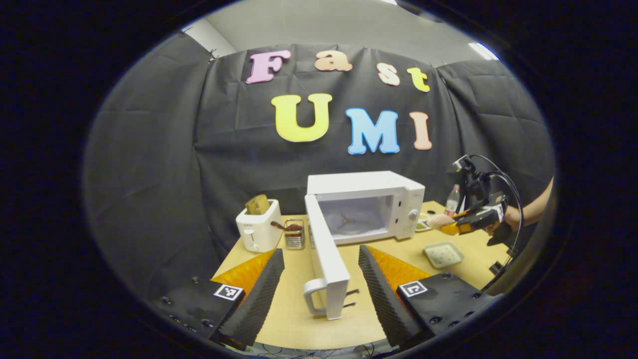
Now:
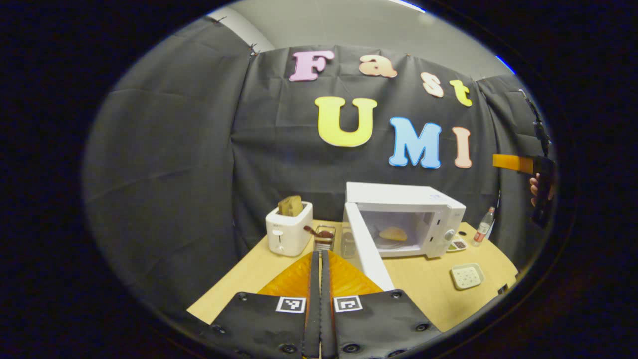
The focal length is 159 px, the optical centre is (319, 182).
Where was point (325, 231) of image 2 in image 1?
[294, 224]
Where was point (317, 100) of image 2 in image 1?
[273, 100]
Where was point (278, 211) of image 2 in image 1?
[246, 211]
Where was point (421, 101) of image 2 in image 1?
[377, 91]
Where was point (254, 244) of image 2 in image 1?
[231, 245]
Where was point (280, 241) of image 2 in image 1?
[253, 239]
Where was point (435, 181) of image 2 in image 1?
[396, 165]
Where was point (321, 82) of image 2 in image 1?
[277, 82]
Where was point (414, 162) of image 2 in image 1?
[373, 149]
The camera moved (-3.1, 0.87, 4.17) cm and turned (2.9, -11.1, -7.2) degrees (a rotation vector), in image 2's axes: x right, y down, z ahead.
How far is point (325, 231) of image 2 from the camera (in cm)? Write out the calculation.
Match in image 1: (294, 224)
Lens distortion: too large to triangulate
Depth by eye ≈ 55.7 cm
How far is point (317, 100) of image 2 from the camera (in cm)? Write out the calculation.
Match in image 1: (273, 100)
Lens distortion: too large to triangulate
Depth by eye ≈ 78.3 cm
